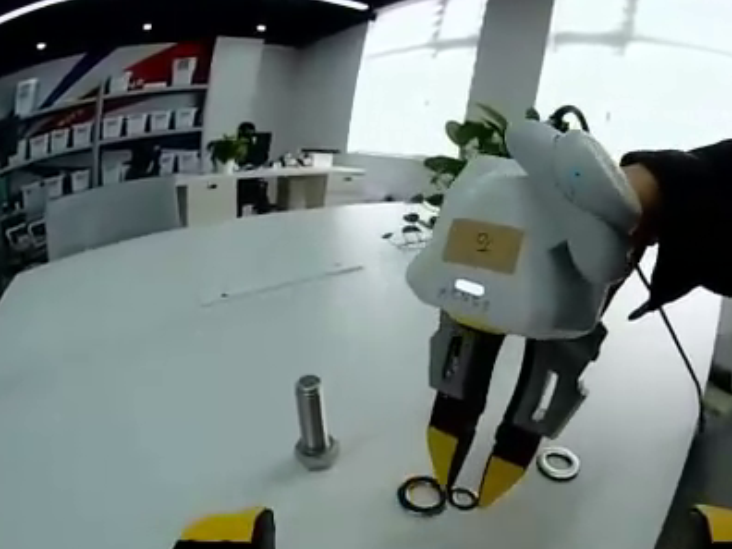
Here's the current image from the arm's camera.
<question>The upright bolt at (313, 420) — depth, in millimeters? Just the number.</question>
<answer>250</answer>
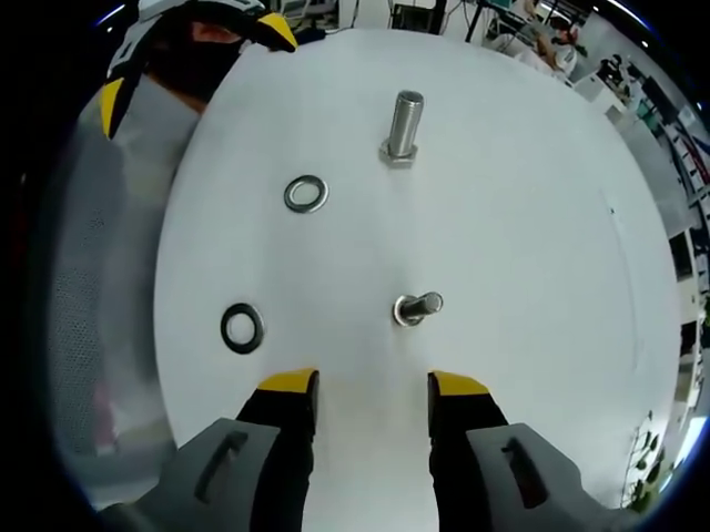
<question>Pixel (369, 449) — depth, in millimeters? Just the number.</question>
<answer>129</answer>
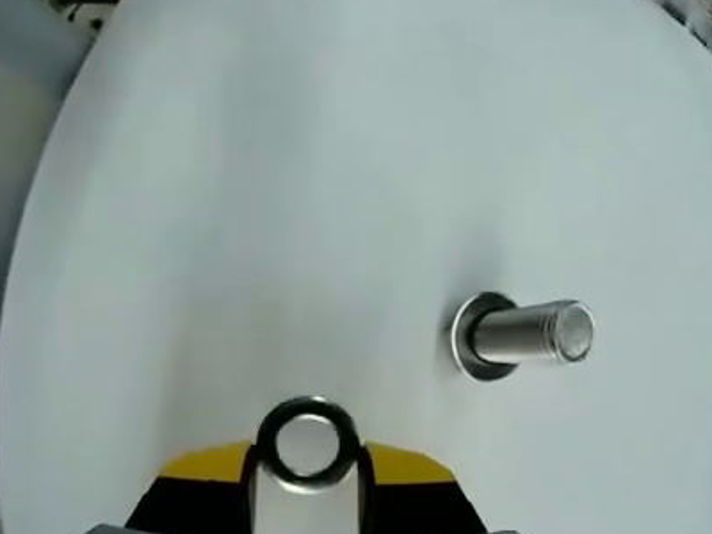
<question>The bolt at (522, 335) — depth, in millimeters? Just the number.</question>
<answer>111</answer>
